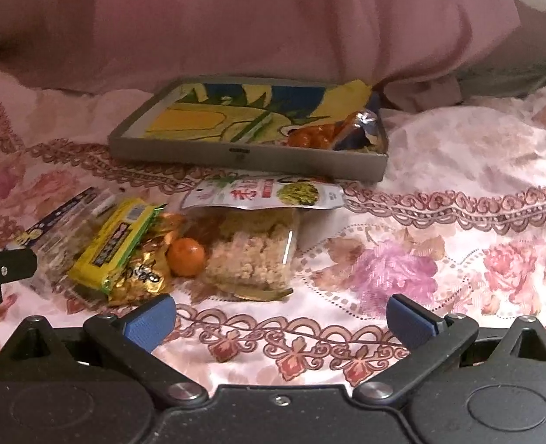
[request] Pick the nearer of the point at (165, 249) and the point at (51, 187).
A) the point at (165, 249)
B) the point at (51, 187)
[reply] A
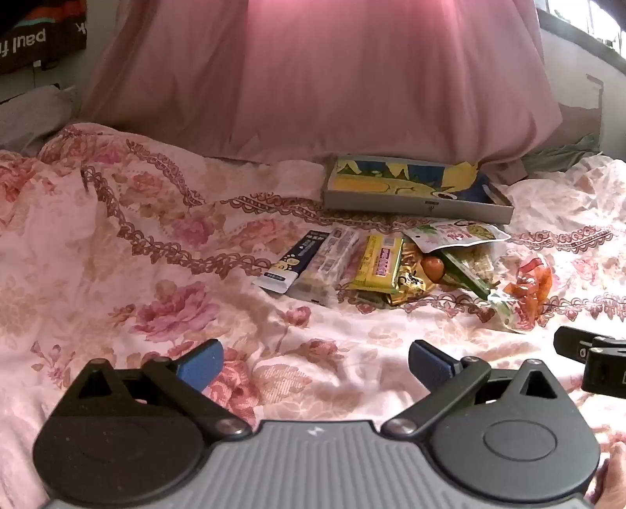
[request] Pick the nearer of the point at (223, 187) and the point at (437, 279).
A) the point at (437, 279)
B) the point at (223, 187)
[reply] A
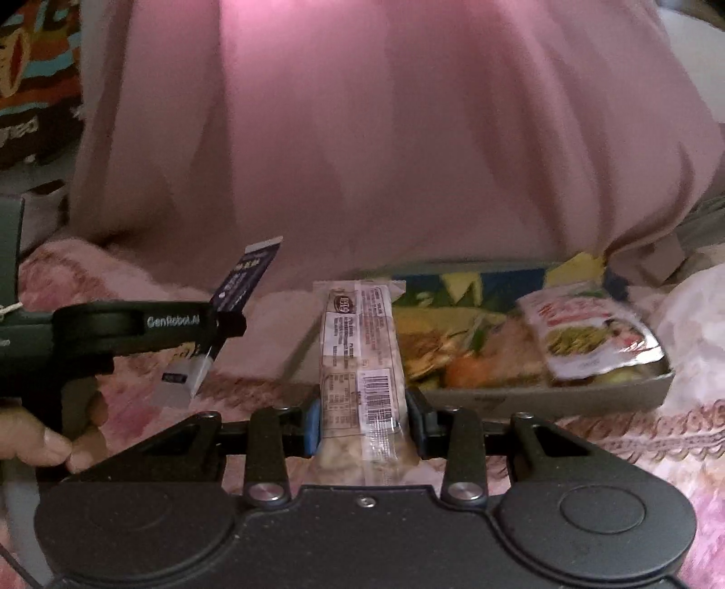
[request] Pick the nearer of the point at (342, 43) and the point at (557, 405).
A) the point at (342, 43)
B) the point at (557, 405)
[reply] B
